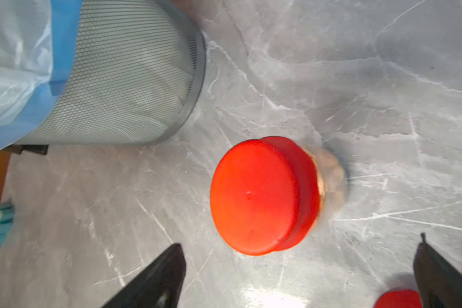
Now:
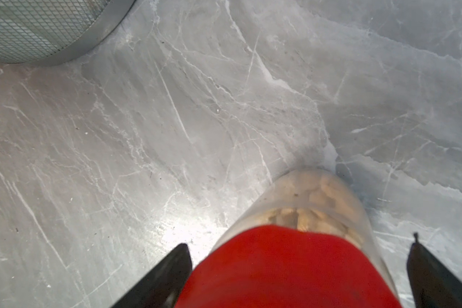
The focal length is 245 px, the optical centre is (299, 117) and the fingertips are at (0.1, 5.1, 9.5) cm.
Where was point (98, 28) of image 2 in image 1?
[185, 111]
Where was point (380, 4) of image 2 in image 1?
[324, 44]
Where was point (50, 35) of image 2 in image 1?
[164, 121]
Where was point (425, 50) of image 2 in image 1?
[355, 59]
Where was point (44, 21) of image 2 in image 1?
[162, 113]
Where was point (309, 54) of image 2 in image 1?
[293, 85]
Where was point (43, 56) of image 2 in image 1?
[161, 134]
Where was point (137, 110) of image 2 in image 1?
[209, 149]
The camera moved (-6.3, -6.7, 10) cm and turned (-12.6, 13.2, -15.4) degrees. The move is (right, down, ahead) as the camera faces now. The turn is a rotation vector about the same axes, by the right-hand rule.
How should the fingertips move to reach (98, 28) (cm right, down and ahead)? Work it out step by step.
Same point in image 1: (185, 111)
Lens distortion: small, but non-square pixels can throw off triangulation
Estimated depth ~ 19.1 cm
Right of the camera ~ -15.7 cm
Down from the camera ~ -6.5 cm
From the fingertips = (right, down, depth) - fingertips = (-15.7, -6.5, 19.1) - (0.1, 5.1, 9.5) = (-15.8, -11.6, 9.6) cm
Would closing now pinch that exact spot? no
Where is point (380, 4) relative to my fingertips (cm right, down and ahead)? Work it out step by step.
Same point in image 1: (324, 44)
Lens distortion: small
With the camera's turn undone = (324, 44) rotated by (12.6, -13.2, 15.4) degrees = (295, -16)
Disparity in x = 295 - 380 = -85 px
Pixels from centre = 295 - 299 = -4 px
Depth = (focal length * move right - pixels from centre * move ahead) / disparity = (245 * (-6.3) - (-4) * 10) / (-85) = (-1543.5 - (-40)) / (-85) = -1503.5 / (-85) = 17.7 cm
Right of the camera ~ 5.9 cm
Down from the camera ~ -7.6 cm
From the fingertips = (right, down, depth) - fingertips = (5.9, -7.6, 17.7) - (0.1, 5.1, 9.5) = (5.8, -12.7, 8.2) cm
Would closing now pinch that exact spot? no
